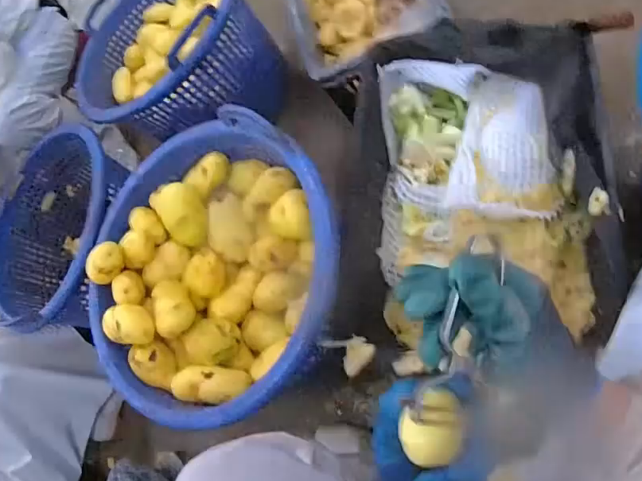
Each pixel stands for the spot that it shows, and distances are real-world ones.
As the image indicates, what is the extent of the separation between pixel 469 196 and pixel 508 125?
0.11 m

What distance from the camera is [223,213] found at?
0.78 meters

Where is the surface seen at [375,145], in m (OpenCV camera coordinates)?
(0.082, -0.144, 0.727)

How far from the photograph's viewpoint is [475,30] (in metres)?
0.66

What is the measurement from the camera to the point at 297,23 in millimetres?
948

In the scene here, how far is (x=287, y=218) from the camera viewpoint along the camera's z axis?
68.1 centimetres

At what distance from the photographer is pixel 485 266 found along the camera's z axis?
11.37 inches

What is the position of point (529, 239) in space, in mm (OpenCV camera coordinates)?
(295, -1, 651)

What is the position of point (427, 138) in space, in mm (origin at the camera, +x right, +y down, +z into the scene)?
(158, -153, 712)

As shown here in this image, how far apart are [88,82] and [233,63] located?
0.38m

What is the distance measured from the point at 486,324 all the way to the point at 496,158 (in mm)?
415

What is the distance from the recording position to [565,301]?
0.64 meters

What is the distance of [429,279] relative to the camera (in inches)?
12.14

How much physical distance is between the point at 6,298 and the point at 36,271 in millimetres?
115

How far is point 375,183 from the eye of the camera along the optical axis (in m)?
0.73

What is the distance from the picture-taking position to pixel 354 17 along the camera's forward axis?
885 millimetres
